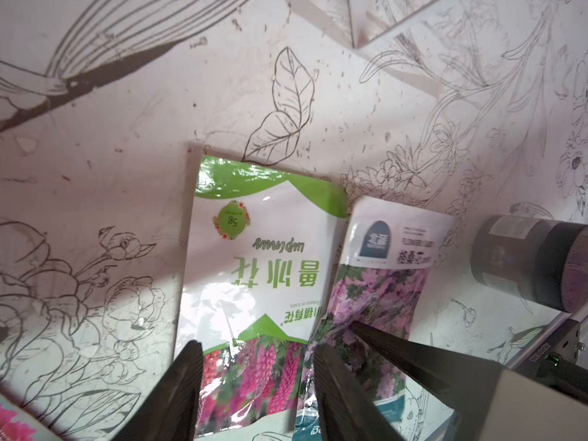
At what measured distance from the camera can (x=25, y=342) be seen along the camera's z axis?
9.6cm

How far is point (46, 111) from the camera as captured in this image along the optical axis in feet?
0.295

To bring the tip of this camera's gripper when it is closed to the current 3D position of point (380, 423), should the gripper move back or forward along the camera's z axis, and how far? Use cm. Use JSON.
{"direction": "back", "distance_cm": 3.3}

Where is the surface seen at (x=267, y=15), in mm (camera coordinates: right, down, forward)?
(-15, -105, 133)

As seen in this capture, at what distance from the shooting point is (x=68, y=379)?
0.349ft

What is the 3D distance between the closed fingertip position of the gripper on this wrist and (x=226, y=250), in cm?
5.9

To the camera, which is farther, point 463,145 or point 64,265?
point 463,145

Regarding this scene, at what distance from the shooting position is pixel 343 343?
7.45 inches

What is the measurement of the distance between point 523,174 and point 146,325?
374 mm

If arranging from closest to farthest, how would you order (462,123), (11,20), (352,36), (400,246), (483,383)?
(11,20) → (483,383) → (352,36) → (400,246) → (462,123)

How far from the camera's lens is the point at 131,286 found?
4.55 inches

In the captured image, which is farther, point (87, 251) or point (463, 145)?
point (463, 145)

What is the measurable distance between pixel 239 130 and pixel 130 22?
0.065 m

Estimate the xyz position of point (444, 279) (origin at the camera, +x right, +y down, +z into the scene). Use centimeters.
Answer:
(13.5, 5.1, 25.0)

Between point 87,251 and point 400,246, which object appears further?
point 400,246

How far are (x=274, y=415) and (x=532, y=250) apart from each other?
0.763ft

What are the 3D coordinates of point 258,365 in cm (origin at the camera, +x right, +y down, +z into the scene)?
(-2.3, 8.4, 15.3)

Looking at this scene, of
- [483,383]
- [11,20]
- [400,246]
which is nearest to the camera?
[11,20]

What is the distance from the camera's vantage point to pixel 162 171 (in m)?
0.116

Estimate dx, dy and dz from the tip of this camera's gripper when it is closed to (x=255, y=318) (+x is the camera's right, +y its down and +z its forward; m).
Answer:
(-0.011, 0.007, 0.054)

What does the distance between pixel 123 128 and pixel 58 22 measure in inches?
1.72

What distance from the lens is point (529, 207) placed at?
1.025ft

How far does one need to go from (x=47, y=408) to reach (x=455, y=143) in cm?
31.8

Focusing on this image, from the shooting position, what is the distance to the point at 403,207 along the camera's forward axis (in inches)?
7.56

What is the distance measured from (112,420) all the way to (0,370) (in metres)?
0.056

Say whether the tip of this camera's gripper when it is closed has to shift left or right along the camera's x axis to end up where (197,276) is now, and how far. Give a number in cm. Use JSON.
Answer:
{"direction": "left", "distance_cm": 4.1}

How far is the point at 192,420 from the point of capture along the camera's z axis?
0.080 metres
